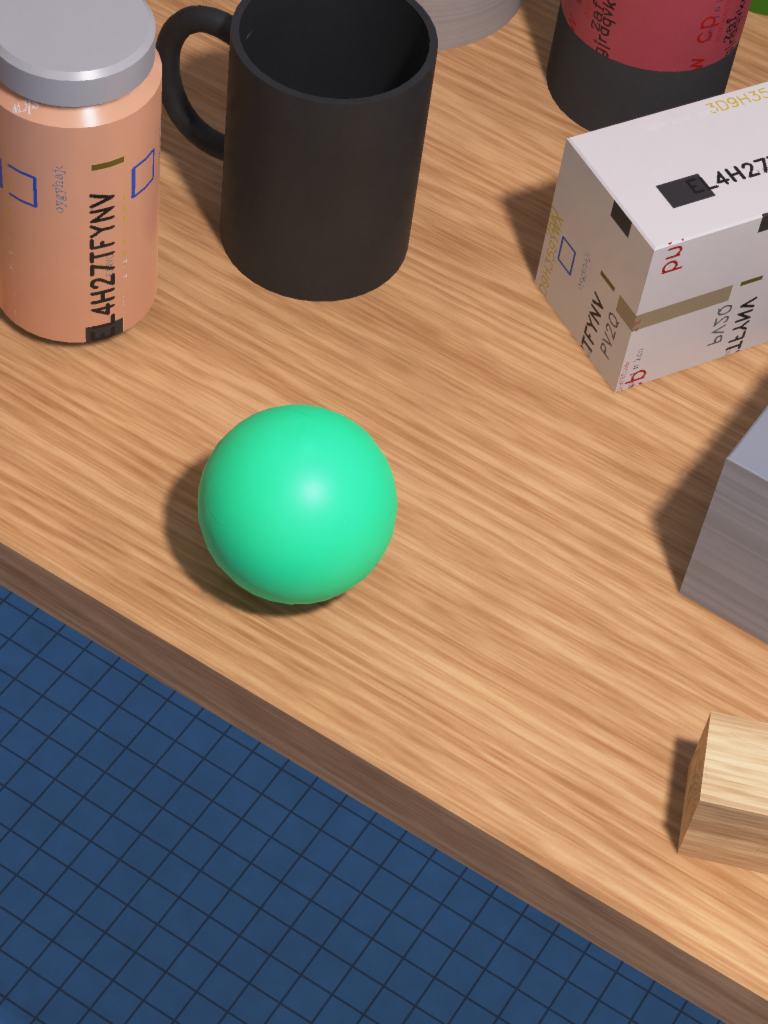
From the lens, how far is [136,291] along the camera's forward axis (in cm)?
78.2

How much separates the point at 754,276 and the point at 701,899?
0.241m

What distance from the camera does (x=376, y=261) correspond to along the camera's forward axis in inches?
32.04

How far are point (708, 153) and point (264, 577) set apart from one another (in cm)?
23.4

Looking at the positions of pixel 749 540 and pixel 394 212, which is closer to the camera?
pixel 749 540

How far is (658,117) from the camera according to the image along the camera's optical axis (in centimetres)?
78.9

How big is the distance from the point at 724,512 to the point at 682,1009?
0.850 meters

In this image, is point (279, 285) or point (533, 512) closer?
point (533, 512)

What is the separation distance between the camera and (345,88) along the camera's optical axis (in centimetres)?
82.8

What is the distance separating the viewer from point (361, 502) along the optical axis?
690mm

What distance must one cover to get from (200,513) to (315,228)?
13.9 cm

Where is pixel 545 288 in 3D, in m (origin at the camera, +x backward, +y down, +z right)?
(-0.830, -0.087, 0.063)

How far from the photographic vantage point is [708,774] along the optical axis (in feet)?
2.181

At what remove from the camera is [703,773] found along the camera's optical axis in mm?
665

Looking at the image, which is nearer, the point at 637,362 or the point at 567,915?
the point at 567,915

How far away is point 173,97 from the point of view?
32.37 inches

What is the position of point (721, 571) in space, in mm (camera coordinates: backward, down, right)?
(-729, 20, 115)
